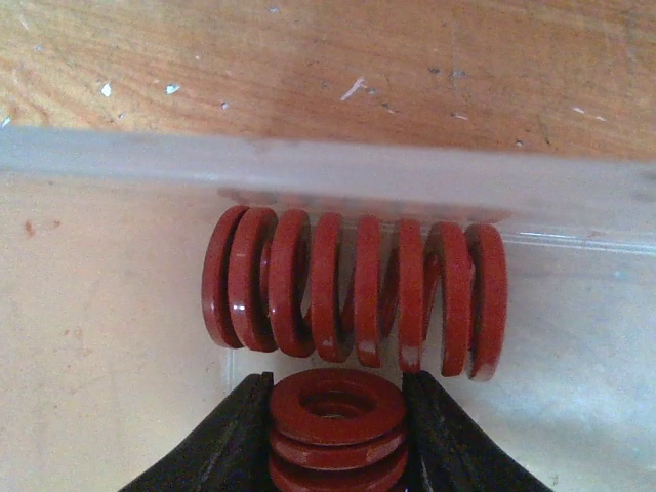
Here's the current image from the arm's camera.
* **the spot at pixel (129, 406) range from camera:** 116mm
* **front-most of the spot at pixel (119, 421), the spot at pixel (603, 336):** The spot at pixel (603, 336)
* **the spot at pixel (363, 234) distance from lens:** 80mm
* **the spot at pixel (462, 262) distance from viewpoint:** 76mm
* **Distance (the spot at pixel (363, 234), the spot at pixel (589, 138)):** 53mm
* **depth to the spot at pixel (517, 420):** 96mm
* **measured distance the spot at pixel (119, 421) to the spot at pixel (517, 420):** 111mm
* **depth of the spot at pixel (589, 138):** 85mm
